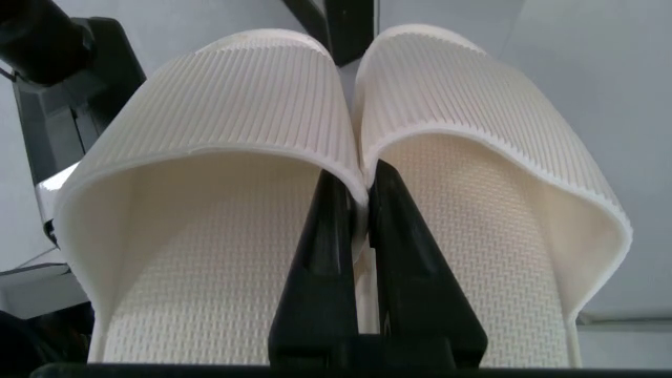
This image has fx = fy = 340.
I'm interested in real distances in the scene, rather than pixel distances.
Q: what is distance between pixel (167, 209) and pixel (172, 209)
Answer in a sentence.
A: The distance is about 0.2 centimeters.
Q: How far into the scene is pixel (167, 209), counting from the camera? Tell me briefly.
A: Depth: 16.6 centimeters.
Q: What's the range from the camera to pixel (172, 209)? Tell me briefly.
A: Around 16.7 centimeters.
